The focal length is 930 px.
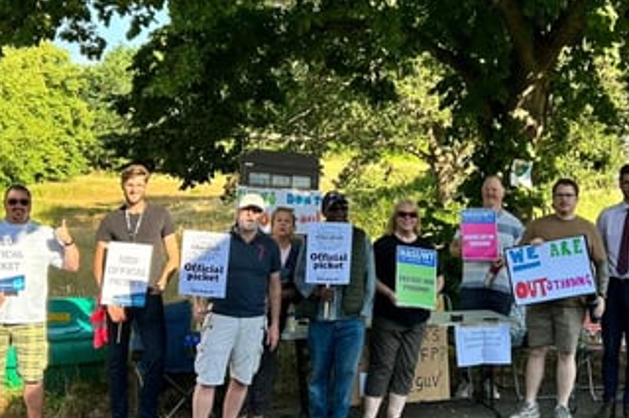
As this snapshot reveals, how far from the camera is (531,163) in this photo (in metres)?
10.3

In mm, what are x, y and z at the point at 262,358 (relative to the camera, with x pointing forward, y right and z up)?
(7425, -409, -1183)

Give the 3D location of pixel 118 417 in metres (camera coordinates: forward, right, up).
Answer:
(7.11, -1.47, -1.57)

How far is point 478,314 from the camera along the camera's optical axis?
8010mm

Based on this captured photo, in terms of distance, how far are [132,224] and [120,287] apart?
21.6 inches

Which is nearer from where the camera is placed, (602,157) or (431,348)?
(431,348)

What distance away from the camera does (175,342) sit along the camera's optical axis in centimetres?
785

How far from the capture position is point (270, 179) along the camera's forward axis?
862cm

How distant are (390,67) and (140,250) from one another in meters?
7.65

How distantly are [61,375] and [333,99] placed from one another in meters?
14.9

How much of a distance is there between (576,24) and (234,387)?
6.28m

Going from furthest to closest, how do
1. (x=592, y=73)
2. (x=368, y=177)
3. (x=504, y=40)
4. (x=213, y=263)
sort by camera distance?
(x=368, y=177), (x=592, y=73), (x=504, y=40), (x=213, y=263)

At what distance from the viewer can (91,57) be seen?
47.1 feet

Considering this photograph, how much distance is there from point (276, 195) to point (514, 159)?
3.10 metres

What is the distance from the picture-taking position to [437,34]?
11.0 metres

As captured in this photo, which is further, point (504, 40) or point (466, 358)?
point (504, 40)

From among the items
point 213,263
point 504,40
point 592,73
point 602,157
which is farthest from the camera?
point 602,157

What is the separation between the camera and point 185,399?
784 centimetres

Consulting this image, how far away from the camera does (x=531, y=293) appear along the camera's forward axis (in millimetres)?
7458

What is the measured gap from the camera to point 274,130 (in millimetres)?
21850

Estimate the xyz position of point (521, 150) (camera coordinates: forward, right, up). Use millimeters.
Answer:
(10285, 2323, 660)

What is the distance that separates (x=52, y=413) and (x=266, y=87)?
665cm

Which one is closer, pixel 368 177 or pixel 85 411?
pixel 85 411
